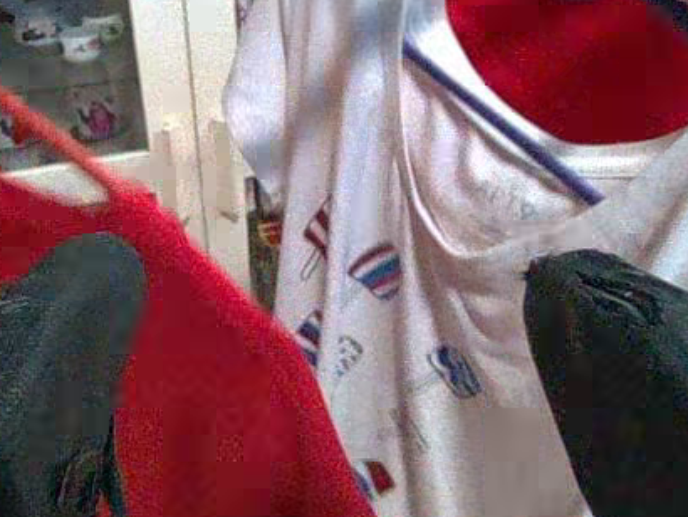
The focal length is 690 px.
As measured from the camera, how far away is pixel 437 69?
350 millimetres

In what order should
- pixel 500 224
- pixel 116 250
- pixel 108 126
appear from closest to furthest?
pixel 116 250 < pixel 500 224 < pixel 108 126

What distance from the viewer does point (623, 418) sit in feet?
0.27

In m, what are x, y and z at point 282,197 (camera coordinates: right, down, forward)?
(-0.042, -0.041, 0.458)

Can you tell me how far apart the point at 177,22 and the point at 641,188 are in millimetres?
661

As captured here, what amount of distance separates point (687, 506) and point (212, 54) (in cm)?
84.2

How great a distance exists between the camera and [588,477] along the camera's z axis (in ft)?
0.30

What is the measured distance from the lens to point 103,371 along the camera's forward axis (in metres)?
0.08

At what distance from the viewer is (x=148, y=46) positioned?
79.9cm

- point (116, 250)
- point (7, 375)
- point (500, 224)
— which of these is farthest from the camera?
point (500, 224)

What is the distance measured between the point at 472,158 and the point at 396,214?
0.06 meters

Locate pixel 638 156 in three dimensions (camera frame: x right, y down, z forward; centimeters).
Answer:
(12.4, -4.3, 30.0)

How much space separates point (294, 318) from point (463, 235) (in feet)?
0.51

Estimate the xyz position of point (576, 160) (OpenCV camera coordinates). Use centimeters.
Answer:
(10.3, -4.4, 31.5)

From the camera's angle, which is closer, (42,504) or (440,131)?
(42,504)

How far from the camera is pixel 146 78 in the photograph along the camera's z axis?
82.0 centimetres

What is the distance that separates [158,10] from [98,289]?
781 millimetres

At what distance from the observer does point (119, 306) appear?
8.9 cm

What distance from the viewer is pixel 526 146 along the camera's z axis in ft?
1.07

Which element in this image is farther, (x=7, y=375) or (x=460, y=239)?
(x=460, y=239)

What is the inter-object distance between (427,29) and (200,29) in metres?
0.54

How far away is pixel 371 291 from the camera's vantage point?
417 mm
